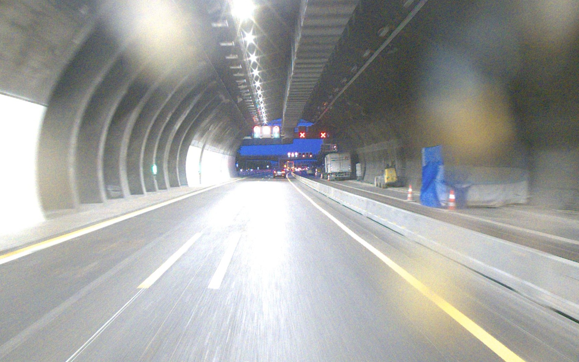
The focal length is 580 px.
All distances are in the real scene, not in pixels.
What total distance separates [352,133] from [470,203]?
141ft

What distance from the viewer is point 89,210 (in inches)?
754

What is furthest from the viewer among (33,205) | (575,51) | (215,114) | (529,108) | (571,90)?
(215,114)

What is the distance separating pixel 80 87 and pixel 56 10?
536 centimetres

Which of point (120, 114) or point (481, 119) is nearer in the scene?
point (120, 114)

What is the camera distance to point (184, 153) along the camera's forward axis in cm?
4321

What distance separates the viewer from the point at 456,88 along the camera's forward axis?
92.0 ft

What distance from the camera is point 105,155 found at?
80.4 feet

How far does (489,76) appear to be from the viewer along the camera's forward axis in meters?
23.9

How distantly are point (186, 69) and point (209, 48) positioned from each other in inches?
94.0

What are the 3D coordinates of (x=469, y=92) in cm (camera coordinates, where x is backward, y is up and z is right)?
(-2692, 393, 837)

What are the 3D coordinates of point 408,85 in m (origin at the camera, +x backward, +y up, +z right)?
(-33.70, 5.32, 6.91)

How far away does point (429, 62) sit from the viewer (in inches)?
1108

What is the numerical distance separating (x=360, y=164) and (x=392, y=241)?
177ft

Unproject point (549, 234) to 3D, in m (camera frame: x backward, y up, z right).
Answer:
(-14.16, -1.22, 6.29)

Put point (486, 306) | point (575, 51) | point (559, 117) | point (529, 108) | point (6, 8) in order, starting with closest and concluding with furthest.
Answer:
point (486, 306), point (6, 8), point (575, 51), point (559, 117), point (529, 108)

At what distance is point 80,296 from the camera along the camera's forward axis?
669 cm

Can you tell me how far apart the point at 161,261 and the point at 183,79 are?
66.0 feet

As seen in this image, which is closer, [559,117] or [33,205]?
[33,205]

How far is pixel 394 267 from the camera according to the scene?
896 cm

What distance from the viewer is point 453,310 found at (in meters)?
6.37

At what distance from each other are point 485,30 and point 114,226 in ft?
48.1

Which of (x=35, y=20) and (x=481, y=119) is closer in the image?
(x=35, y=20)
